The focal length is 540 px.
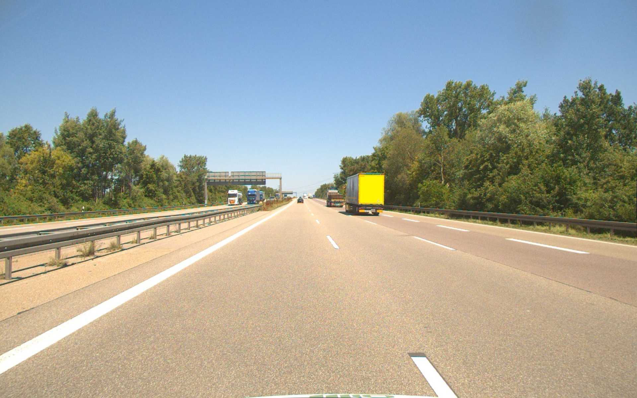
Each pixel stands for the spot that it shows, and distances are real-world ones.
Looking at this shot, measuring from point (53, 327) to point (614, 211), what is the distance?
25379mm

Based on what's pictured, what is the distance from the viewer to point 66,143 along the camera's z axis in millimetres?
74245

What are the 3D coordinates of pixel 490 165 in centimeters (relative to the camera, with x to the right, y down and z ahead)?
(1384, -236, 4442)

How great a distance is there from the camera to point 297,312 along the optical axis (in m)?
7.23

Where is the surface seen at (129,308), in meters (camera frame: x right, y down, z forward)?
(-2.71, 1.50, 7.46)

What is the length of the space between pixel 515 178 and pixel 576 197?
814 cm

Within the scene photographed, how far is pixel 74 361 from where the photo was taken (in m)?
4.98

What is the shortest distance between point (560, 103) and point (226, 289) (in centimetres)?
7705

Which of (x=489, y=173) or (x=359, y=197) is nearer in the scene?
(x=489, y=173)

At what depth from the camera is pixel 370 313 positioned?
7235 mm

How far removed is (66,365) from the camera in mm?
4854

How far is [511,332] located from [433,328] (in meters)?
0.93

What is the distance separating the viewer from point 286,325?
6.49 meters

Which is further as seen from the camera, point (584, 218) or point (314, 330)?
point (584, 218)

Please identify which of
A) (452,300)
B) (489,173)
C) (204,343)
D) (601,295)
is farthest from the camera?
(489,173)

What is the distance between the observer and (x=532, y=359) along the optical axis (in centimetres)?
527

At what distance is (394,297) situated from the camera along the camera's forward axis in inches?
333

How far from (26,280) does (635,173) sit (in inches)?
1047

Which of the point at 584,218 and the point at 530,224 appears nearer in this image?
the point at 584,218

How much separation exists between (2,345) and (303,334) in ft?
10.2

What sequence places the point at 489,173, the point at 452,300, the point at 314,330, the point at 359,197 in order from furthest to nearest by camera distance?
the point at 359,197
the point at 489,173
the point at 452,300
the point at 314,330

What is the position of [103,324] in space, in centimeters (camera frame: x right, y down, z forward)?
(-266, 148, 645)

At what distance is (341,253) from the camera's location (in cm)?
1544
